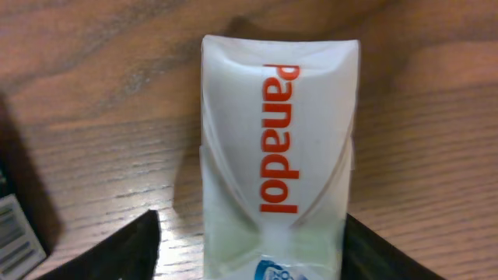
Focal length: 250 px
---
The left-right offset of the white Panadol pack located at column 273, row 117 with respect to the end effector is 8 millimeters to the right.
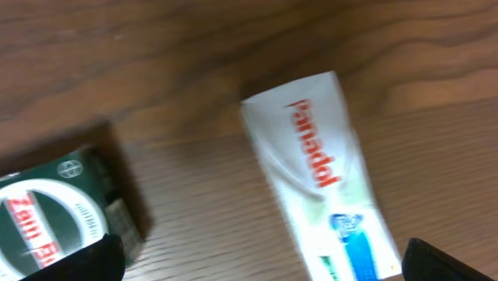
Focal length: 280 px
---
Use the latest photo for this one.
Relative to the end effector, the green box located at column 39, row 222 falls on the left.
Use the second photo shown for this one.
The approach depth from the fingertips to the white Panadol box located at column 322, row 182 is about 53 millimeters.
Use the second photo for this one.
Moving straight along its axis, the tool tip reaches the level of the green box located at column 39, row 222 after 33 millimeters.
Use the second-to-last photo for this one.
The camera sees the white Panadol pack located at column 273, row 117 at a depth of 74 millimeters.
